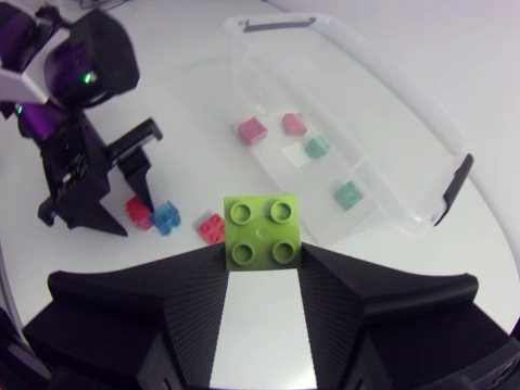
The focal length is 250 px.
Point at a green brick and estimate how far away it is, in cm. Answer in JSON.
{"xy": [261, 216], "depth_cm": 9.8}
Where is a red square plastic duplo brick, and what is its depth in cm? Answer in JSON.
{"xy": [210, 229], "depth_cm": 27.2}
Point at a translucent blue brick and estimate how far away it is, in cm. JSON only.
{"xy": [166, 216], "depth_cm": 25.8}
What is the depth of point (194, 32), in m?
0.51
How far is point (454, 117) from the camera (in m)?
0.46
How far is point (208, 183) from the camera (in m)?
0.32
